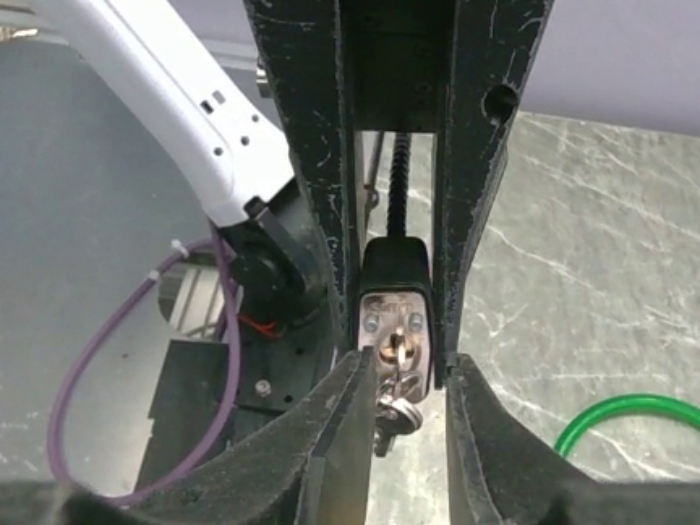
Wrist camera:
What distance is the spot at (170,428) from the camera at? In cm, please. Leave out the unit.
52.9
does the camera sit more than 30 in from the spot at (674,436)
no
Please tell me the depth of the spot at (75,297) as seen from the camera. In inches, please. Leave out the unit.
23.3
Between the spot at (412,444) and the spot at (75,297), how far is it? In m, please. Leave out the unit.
0.294
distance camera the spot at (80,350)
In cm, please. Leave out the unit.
56.6
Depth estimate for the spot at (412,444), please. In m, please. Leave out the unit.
0.525
